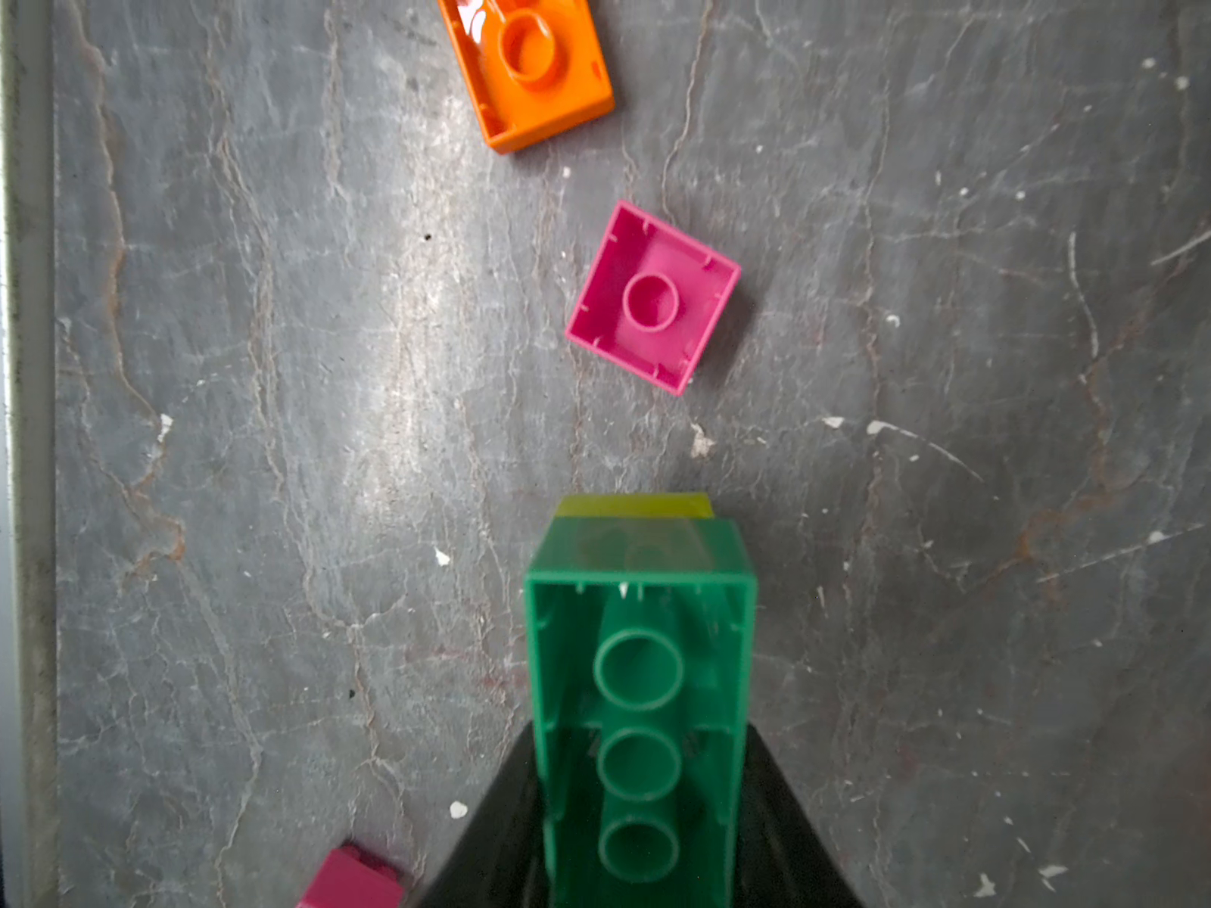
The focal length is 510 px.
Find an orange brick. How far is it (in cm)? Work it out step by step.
Location: (530, 58)
Opposite edges: (465, 79), (595, 34)
Apparent size = √((595 - 465)² + (79 - 34)²) = 138 px
Actual size ≈ 3.2 cm
Distance = focal length · actual size / apparent size = 510 · 3.2 / 138 = 11.8 cm
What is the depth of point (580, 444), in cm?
15.3
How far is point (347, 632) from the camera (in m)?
0.17
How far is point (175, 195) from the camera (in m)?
0.14
